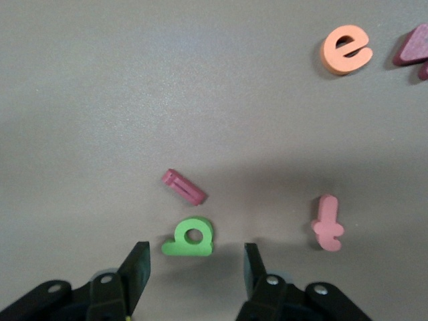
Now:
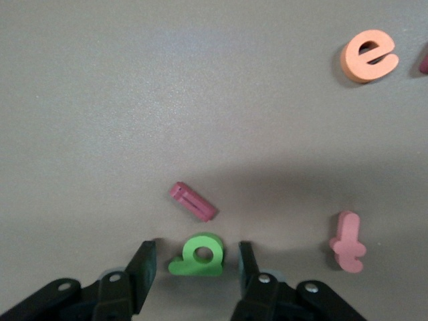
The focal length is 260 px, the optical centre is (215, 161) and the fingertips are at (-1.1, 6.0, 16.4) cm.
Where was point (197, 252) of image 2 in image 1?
[188, 234]
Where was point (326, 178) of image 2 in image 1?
[307, 164]
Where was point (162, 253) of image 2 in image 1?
[155, 236]
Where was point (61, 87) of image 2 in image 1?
[60, 81]
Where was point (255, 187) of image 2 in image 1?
[243, 174]
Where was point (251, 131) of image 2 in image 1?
[237, 121]
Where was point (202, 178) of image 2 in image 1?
[193, 166]
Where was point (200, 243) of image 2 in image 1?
[191, 225]
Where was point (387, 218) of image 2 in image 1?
[363, 200]
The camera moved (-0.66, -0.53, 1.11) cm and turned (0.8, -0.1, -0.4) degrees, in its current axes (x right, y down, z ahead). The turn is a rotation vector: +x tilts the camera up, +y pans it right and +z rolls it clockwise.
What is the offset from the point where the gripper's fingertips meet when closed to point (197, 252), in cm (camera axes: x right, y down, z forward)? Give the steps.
Same point in image 1: (188, 234)
Lens distortion: small
Without the rotation = (188, 234) rotated by (-0.8, 0.1, 0.4) degrees = (188, 238)
Shift in y = 238 − 252 = -14 px
Pixels from centre = 238 − 161 = 77 px
Depth = (focal length × move down − pixels from centre × move ahead) / shift = (260 × (-0.53) − 77 × 1.11) / (-14) = (-137.8 − 85.47) / (-14) = -223.27 / (-14) = 15.9 cm
Right of the camera = (x − centre x) × depth / focal length = (197 − 215) × 15.9 / 260 = -1.1 cm
Down from the camera = (y − centre y) × depth / focal length = (252 − 161) × 15.9 / 260 = 5.6 cm
Offset = (right, down, depth) − fingertips = (-1.1, 5.6, 15.9) − (-1.1, 6.0, 16.4) = (0.0, -0.4, -0.5) cm
Between the fingers? yes
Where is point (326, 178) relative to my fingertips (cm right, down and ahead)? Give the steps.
Same point in image 1: (307, 164)
Lens distortion: small
Without the rotation = (307, 164) rotated by (-0.8, 0.1, 0.4) degrees = (308, 168)
Shift in x = 308 − 326 = -18 px
Pixels from centre = 308 − 215 = 93 px
Depth = (focal length × move right − pixels from centre × move ahead) / shift = (260 × (-0.66) − 93 × 1.11) / (-18) = (-171.6 − 103.23) / (-18) = -274.83 / (-18) = 15.3 cm
Right of the camera = (x − centre x) × depth / focal length = (326 − 215) × 15.3 / 260 = 6.5 cm
Down from the camera = (y − centre y) × depth / focal length = (178 − 161) × 15.3 / 260 = 1.0 cm
Offset = (right, down, depth) − fingertips = (6.5, 1.0, 15.3) − (-1.1, 6.0, 16.4) = (7.6, -5.0, -1.1) cm
Between the fingers? no
